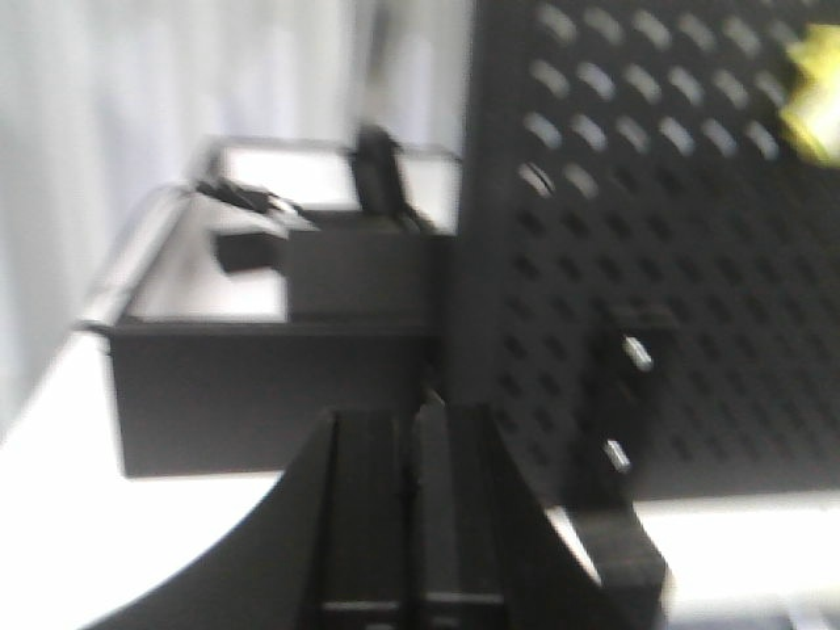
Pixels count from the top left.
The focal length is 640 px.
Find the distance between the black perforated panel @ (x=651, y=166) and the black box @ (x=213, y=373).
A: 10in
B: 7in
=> B
